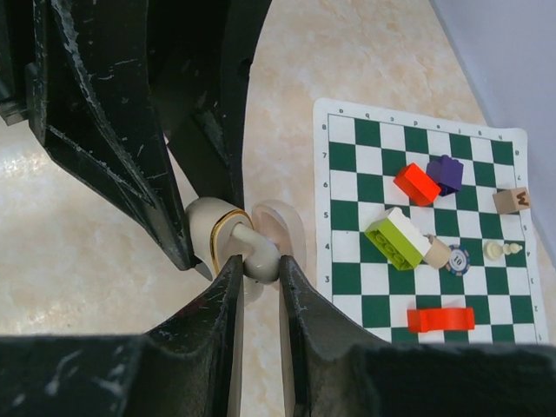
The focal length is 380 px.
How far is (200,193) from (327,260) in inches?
10.87

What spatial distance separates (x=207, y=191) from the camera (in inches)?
6.87

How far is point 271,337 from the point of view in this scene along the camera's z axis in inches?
15.52

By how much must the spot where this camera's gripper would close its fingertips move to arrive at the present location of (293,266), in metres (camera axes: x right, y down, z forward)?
(0.011, -0.002, -0.022)

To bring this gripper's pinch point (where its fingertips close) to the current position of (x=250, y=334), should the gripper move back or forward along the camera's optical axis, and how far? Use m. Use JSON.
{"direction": "forward", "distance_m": 0.239}

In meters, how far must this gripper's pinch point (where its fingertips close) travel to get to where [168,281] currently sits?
0.255

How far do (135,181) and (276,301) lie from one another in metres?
0.289

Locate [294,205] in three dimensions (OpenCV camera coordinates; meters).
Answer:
(0.018, -0.004, 0.434)

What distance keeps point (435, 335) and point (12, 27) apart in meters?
0.482

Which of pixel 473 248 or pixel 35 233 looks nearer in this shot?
pixel 35 233

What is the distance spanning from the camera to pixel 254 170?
0.429 m

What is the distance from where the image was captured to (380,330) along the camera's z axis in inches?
16.97

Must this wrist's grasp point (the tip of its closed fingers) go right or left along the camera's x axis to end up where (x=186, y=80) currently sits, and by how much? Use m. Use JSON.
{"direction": "left", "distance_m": 0.030}

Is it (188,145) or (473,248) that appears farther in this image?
(473,248)

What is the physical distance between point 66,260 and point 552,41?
2.047 ft

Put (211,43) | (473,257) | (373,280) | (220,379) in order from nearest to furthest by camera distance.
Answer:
(220,379) < (211,43) < (373,280) < (473,257)

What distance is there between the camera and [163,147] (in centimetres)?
12.9

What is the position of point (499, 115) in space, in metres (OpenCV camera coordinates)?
(0.336, -0.141, 0.571)

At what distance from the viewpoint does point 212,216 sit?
15.0 centimetres

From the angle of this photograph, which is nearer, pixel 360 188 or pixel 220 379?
pixel 220 379

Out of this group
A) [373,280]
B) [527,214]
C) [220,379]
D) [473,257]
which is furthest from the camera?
[527,214]

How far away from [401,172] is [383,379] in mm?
471

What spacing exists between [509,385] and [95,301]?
381 millimetres

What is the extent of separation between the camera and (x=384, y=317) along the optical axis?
1.432 feet

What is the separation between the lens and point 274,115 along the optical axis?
0.452 metres

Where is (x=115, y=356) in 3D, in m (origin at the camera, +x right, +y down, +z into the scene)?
(-0.014, 0.013, 0.033)

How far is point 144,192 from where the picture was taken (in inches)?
5.50
